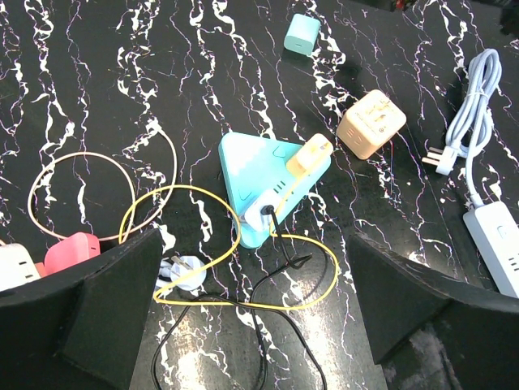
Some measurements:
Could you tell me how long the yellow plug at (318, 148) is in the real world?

5.5 cm

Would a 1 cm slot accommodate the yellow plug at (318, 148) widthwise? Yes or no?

no

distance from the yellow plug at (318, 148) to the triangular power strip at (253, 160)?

7.6 cm

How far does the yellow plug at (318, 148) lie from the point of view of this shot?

33.5 cm

